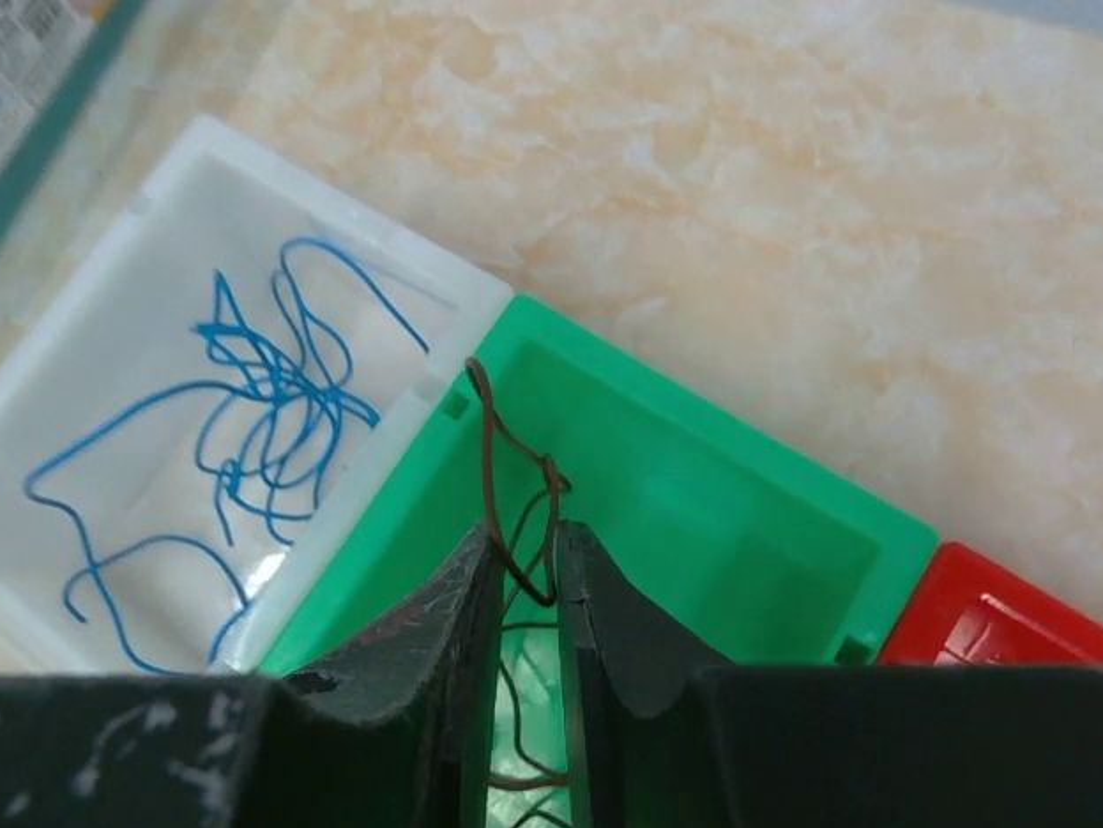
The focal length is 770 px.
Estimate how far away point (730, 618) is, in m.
0.245
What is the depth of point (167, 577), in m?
0.278
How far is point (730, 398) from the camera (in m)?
0.269
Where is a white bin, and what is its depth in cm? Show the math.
Pixel: (117, 349)
Edges: (23, 653), (356, 202)
Span in pixels = sqrt((356 - 23)^2 + (653 - 202)^2) = 561 px
True span: about 17.7 cm
Depth = focal length * true span / span in pixels = 770 * 17.7 / 561 = 24.3 cm
